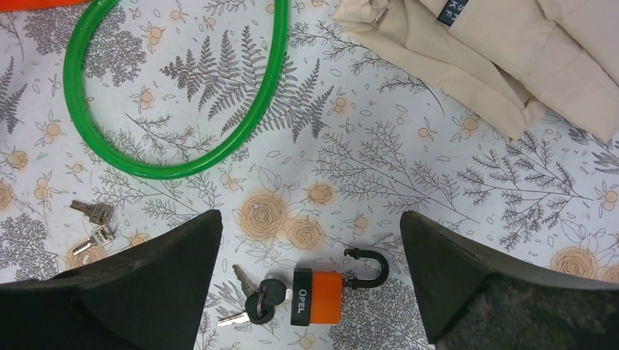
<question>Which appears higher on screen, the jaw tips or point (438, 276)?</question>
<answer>The jaw tips.</answer>
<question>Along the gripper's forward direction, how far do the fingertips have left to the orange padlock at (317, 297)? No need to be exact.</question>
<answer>Approx. 0.01m.</answer>
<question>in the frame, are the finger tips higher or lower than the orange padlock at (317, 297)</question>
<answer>Higher.</answer>
